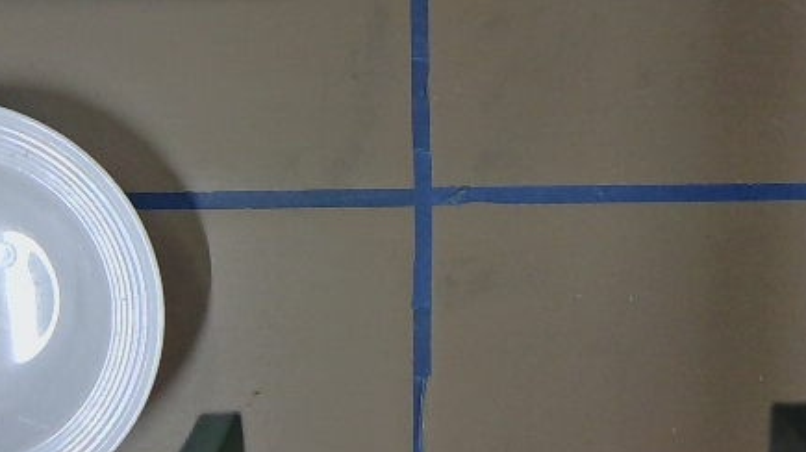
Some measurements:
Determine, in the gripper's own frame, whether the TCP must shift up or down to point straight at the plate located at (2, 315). You'd move down.
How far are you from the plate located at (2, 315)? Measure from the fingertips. Something like 0.400 m.
